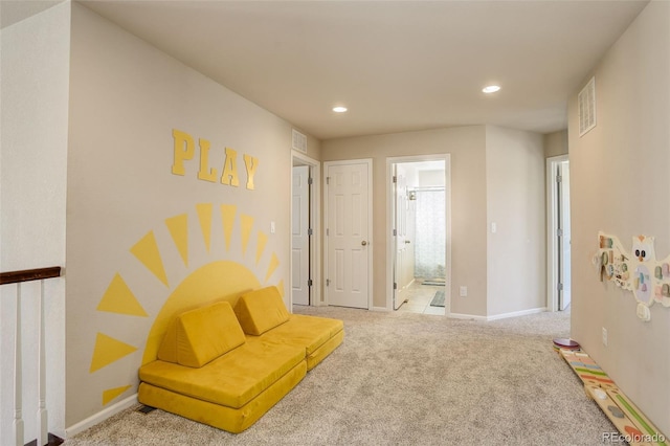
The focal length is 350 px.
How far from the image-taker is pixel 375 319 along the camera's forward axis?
4219 millimetres

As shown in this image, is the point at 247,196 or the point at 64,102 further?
the point at 247,196

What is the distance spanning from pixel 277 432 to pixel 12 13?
2.82 m

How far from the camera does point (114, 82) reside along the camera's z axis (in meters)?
2.16

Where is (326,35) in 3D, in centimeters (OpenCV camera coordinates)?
(-6, -121, 226)

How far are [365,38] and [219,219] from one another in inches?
71.5

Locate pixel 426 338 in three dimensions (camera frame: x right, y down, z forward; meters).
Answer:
(0.92, 1.16, 3.53)

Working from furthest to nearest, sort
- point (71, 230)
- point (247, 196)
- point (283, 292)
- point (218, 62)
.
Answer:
1. point (283, 292)
2. point (247, 196)
3. point (218, 62)
4. point (71, 230)

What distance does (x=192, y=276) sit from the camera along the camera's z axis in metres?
2.71

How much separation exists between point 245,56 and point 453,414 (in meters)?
2.77

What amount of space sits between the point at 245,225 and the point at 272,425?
182 cm

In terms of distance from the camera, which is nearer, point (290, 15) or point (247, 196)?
point (290, 15)

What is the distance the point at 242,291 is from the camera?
326 cm

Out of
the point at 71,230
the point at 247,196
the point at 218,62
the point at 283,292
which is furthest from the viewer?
the point at 283,292

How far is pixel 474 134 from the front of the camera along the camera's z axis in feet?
14.0

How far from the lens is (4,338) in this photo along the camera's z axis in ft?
7.04

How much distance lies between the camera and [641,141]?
6.70 ft

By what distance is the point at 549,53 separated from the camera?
2.50 metres

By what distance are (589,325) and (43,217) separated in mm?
3929

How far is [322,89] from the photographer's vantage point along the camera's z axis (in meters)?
3.15

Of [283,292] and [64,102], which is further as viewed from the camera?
[283,292]

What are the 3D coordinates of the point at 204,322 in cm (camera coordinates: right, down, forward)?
(-92, 71, 248)

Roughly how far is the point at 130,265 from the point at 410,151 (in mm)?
3475
